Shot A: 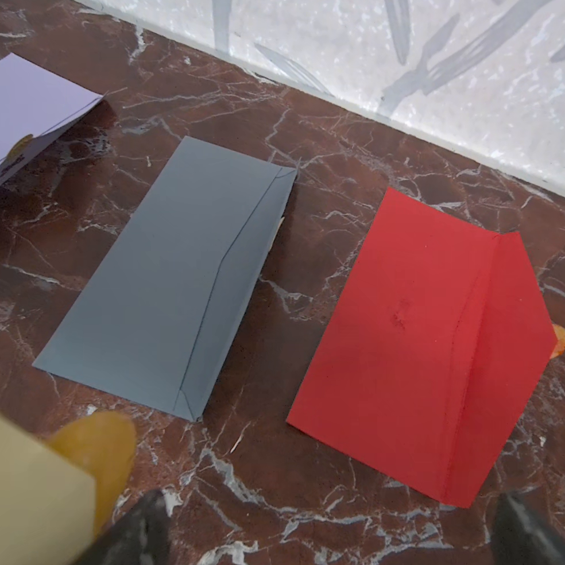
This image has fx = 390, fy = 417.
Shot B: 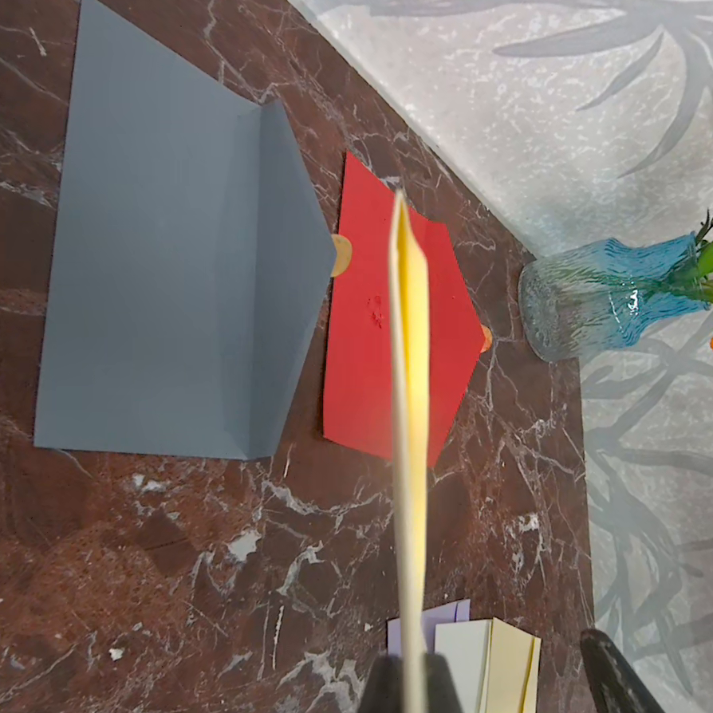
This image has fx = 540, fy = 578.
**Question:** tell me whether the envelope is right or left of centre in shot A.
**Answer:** left

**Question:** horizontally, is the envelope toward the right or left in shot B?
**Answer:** right

